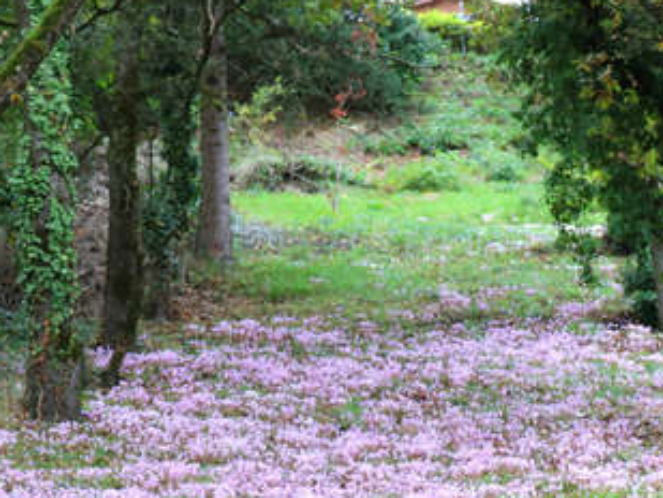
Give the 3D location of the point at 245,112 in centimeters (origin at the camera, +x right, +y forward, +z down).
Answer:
(-160, 2203, -259)

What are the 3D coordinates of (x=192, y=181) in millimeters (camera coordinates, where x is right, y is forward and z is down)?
(-2564, 21790, -1265)

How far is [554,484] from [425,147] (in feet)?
100

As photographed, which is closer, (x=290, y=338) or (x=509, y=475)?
(x=509, y=475)

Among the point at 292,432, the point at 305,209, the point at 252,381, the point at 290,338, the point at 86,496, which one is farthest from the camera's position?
the point at 305,209

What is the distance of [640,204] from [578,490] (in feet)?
20.7

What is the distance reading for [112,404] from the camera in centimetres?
1526

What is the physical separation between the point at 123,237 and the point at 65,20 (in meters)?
7.66

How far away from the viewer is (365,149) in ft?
134

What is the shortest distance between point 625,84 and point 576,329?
745 cm

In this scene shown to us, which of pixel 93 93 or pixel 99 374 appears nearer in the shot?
pixel 99 374

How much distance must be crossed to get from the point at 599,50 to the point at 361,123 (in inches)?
1044

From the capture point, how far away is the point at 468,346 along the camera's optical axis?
771 inches

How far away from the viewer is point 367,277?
25.8m

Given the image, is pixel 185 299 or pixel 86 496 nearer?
pixel 86 496

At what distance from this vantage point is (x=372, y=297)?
23.9m

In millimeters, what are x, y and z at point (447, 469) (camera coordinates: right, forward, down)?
(1287, 12609, 2425)

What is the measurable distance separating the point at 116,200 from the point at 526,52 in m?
6.61

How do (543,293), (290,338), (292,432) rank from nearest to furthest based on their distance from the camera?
(292,432) → (290,338) → (543,293)

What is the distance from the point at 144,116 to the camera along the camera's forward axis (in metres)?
20.5

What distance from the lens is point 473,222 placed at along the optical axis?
34.0 meters

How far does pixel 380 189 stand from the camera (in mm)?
37863

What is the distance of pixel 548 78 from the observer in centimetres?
1696
